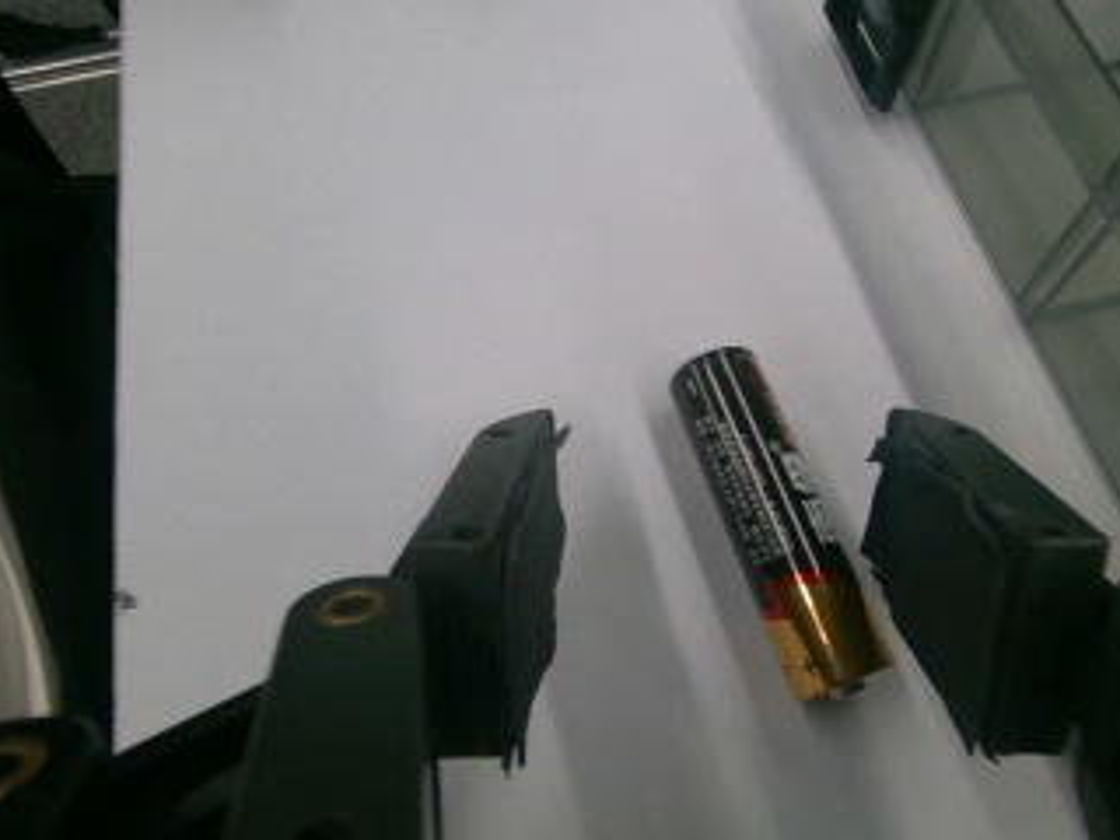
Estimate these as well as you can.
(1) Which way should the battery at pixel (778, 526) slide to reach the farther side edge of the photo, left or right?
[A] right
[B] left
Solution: B
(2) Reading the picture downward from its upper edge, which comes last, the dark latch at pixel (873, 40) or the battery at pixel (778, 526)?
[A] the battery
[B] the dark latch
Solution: A
